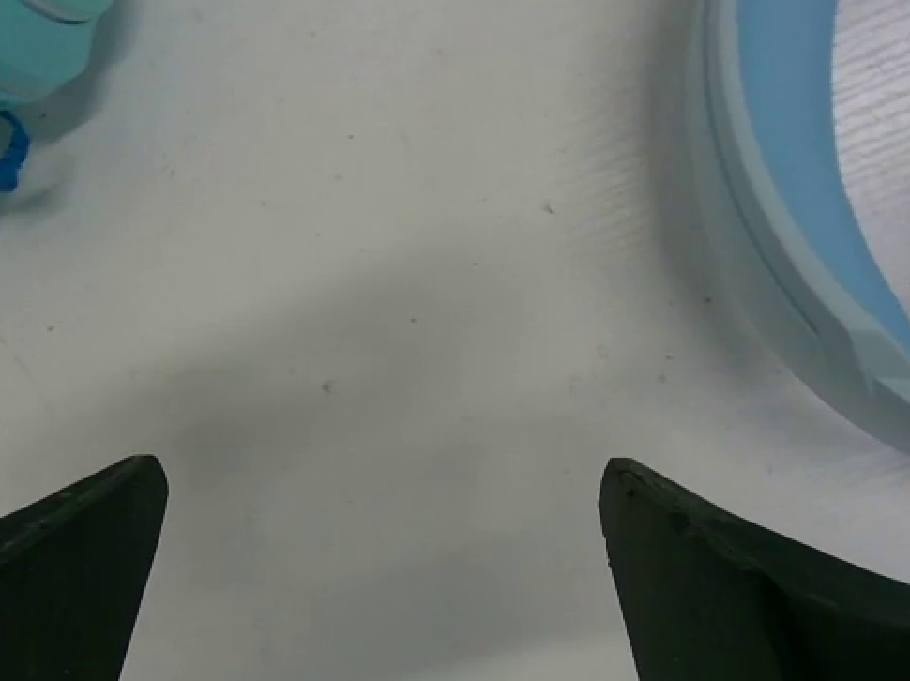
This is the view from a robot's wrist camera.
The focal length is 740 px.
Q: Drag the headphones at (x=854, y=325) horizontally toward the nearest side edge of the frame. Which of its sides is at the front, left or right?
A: right
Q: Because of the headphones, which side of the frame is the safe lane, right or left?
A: left
